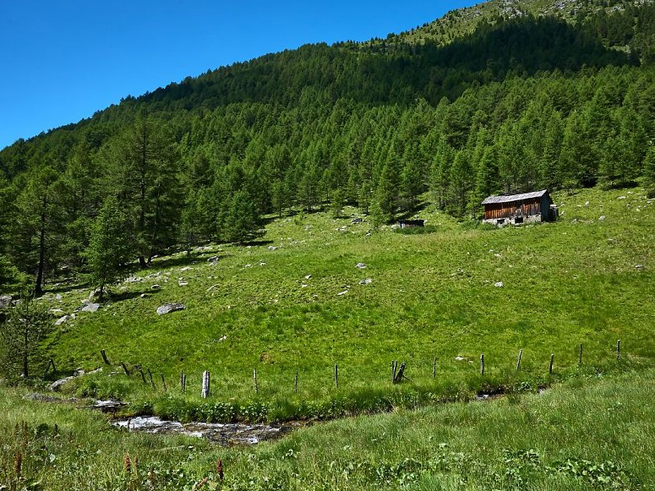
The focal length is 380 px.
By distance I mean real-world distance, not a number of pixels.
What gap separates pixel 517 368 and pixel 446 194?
5991 centimetres

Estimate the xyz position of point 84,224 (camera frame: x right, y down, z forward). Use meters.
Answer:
(-30.13, -2.36, 51.88)

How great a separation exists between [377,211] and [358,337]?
4518 centimetres

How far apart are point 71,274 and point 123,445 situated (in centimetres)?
5534

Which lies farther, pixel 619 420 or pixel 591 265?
pixel 591 265

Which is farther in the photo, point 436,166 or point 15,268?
point 436,166

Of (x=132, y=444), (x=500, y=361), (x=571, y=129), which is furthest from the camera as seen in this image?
(x=571, y=129)

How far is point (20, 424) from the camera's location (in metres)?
10.3

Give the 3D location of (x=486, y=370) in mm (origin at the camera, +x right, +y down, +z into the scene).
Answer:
(8527, 6667, 18648)

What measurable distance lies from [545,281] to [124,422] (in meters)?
31.6

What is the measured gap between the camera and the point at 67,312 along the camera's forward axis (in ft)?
121

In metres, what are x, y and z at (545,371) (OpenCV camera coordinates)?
(11.59, 6.67, 18.20)

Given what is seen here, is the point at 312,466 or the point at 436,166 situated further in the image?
the point at 436,166

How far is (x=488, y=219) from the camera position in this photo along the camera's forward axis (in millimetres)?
61115

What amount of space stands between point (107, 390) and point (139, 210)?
38250 millimetres

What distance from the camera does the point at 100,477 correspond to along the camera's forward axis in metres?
7.03

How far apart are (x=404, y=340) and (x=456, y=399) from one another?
803cm

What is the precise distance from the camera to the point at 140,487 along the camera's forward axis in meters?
6.49

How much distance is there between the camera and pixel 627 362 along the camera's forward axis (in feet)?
59.9

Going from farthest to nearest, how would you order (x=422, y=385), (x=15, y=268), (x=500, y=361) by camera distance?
(x=15, y=268) → (x=500, y=361) → (x=422, y=385)

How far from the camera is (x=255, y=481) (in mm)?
6856

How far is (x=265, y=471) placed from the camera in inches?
304

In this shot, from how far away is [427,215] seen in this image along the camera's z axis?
73.4 m
